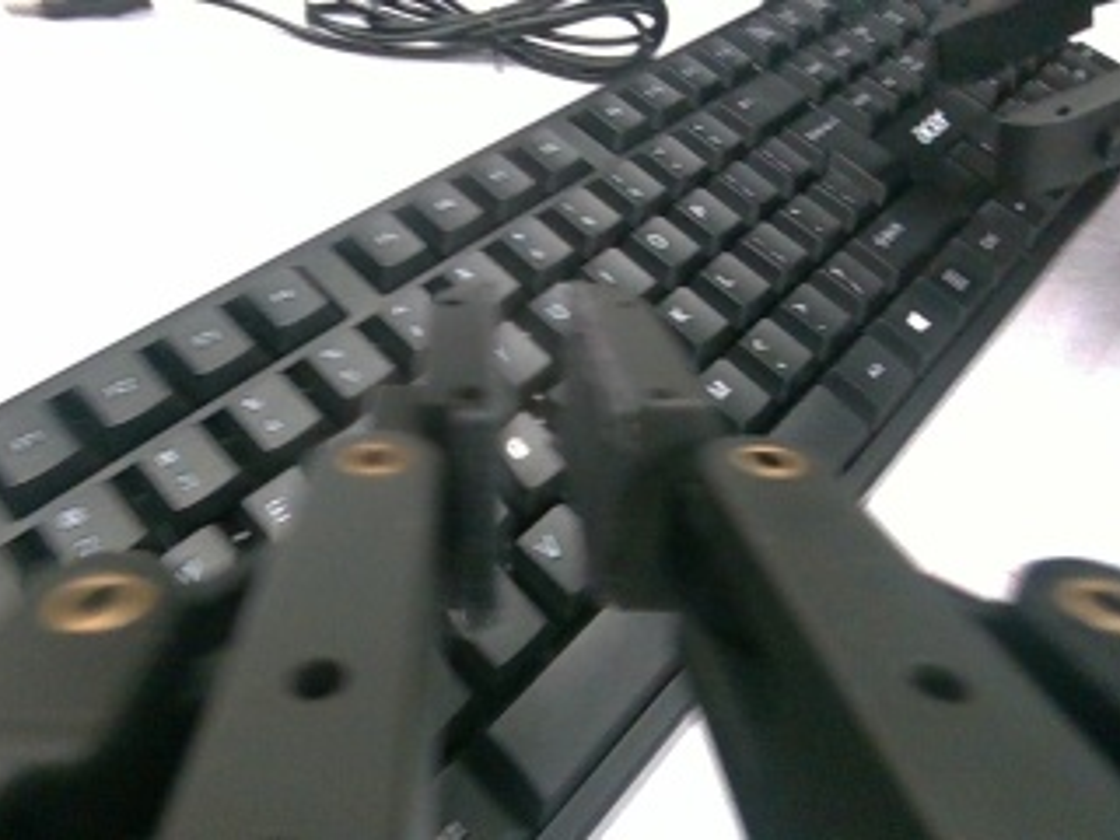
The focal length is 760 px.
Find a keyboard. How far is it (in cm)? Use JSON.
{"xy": [715, 187], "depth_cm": 20.5}
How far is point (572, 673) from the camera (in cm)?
13.1
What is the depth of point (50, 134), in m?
0.209
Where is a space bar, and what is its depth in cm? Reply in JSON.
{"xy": [554, 729], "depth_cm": 12.5}
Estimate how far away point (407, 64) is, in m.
0.254
